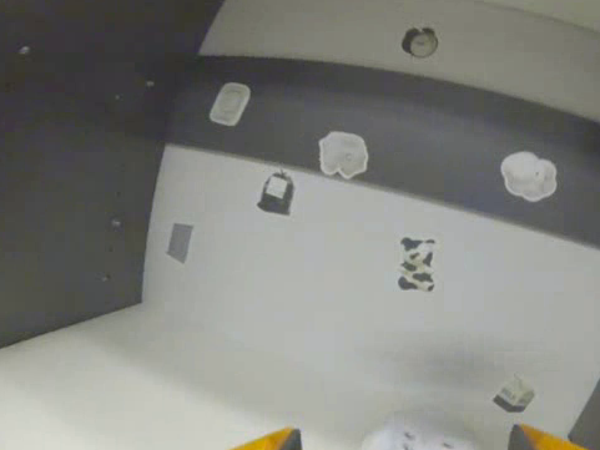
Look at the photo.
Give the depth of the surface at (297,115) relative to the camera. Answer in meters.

0.383m

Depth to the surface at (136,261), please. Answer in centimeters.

45.3cm

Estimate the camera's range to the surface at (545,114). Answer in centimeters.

29.0cm

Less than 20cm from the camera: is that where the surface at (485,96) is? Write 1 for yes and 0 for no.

0

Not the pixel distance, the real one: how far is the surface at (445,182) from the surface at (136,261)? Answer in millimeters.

356mm

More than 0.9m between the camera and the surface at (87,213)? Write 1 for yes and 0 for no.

0

